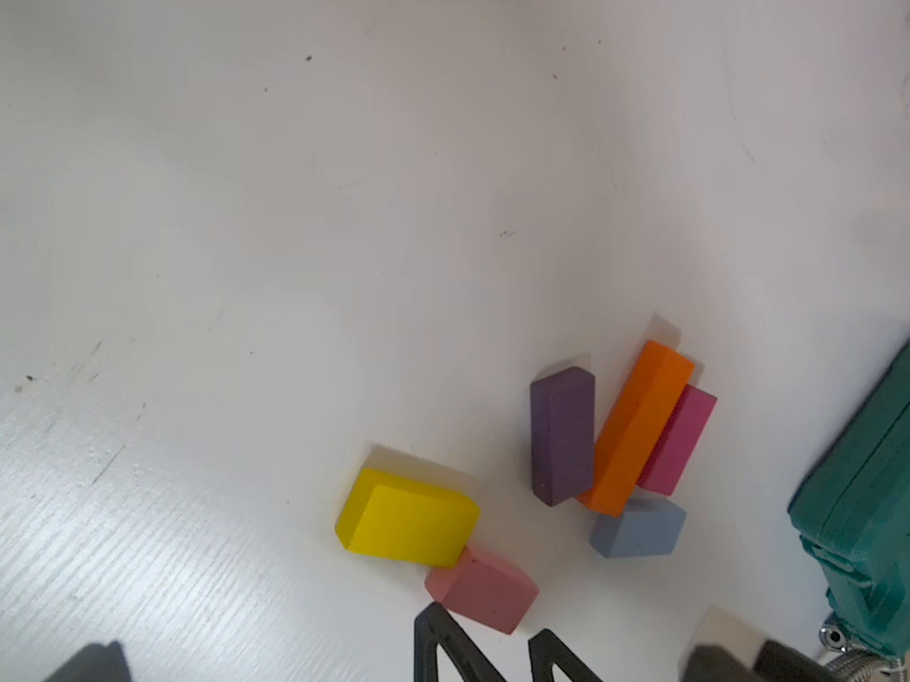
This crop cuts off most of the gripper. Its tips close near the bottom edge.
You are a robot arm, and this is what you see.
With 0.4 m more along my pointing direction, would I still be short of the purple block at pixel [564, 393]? nope
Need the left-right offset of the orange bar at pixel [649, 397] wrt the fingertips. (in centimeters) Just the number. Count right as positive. +12.6
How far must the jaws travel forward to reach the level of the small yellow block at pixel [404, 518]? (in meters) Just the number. 0.123
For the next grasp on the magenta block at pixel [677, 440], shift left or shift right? right
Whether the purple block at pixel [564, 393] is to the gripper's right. yep
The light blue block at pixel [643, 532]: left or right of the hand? right
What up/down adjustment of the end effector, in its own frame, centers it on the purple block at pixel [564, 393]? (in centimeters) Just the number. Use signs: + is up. -4.9
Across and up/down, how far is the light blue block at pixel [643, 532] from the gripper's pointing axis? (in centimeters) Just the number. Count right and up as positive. [+13.7, -14.9]
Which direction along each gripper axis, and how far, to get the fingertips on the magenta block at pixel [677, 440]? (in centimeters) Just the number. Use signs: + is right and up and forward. [+15.0, -9.6, +19.9]
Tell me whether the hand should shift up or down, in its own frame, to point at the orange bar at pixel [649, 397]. down
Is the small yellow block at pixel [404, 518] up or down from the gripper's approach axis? down
